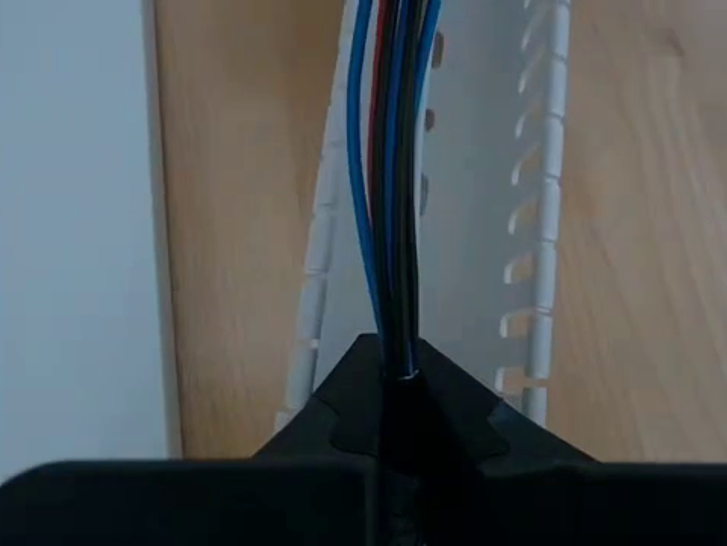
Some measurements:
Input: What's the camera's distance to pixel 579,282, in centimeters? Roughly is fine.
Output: 15 cm
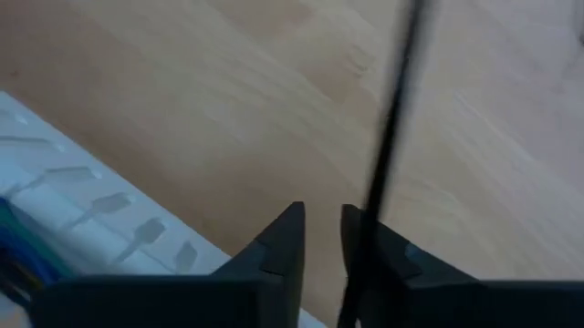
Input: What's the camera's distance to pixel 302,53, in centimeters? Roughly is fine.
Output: 15 cm
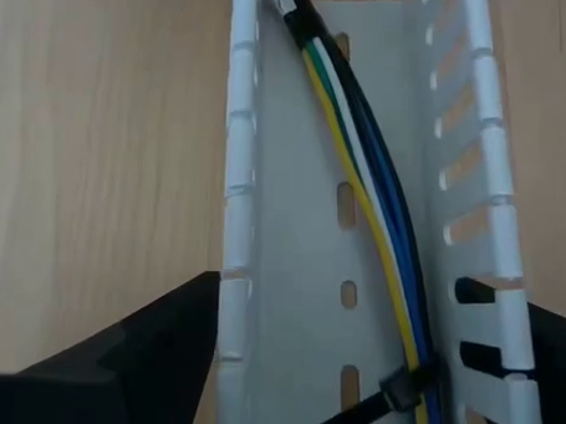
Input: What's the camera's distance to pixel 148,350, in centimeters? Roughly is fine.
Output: 7 cm
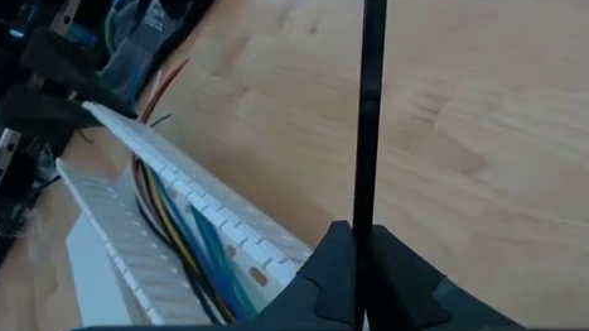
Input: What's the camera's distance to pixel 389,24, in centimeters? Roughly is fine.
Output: 23 cm
